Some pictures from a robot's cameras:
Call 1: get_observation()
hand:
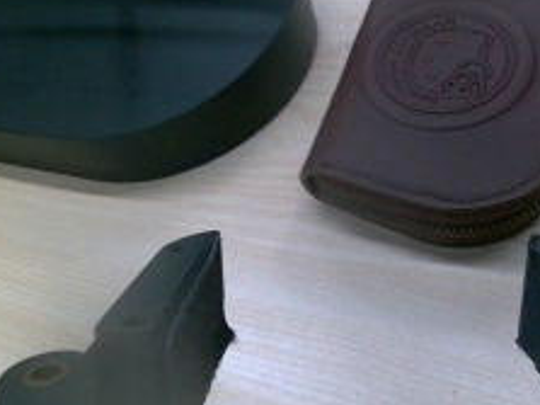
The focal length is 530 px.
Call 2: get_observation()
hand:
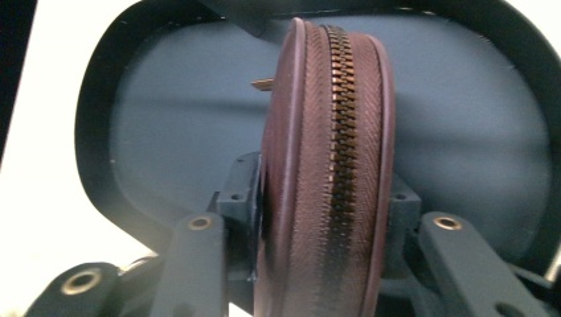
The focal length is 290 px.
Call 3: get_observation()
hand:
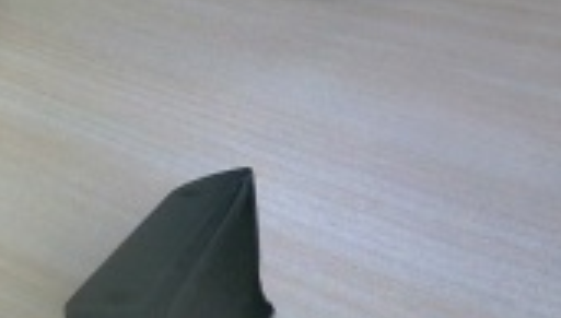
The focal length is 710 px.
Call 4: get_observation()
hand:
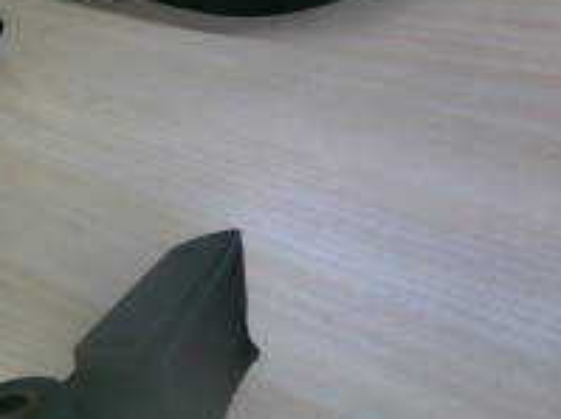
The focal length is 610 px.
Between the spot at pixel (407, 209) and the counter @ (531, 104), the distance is four centimetres.
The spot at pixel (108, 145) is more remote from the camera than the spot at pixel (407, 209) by five centimetres.
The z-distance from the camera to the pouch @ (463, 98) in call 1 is seventeen centimetres.
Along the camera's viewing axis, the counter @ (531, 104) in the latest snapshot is fifteen centimetres out.
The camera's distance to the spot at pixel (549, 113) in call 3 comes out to fifteen centimetres.
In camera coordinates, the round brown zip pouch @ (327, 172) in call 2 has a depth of seven centimetres.
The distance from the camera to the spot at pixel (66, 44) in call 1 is thirty-one centimetres.
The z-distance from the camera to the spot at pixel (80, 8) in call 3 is twenty-two centimetres.
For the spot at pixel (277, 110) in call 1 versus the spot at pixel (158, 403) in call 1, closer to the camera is the spot at pixel (158, 403) in call 1.
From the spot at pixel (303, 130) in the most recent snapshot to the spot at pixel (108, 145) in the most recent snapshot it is six centimetres.
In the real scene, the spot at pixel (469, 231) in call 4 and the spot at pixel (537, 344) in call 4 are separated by three centimetres, point to point.
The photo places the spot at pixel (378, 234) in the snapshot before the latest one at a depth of sixteen centimetres.
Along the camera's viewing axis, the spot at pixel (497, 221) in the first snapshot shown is sixteen centimetres out.
